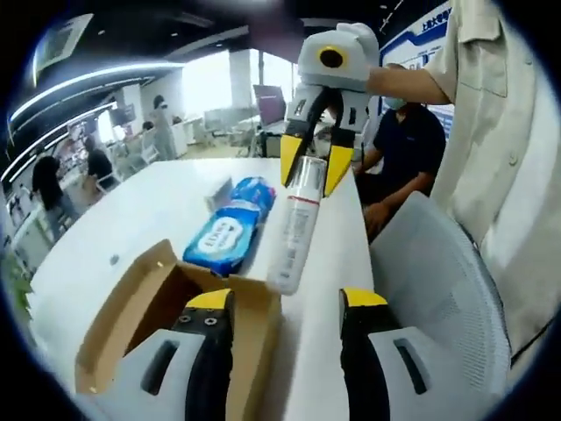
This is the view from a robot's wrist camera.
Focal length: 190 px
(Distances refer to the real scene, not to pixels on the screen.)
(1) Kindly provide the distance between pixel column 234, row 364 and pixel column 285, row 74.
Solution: 470.4 cm
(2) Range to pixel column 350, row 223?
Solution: 43.4 cm
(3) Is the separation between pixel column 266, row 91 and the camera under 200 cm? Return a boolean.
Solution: true
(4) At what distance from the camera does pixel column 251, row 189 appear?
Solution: 46.7 cm
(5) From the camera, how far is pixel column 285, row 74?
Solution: 348.8 cm
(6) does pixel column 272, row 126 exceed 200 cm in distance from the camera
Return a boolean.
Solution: false
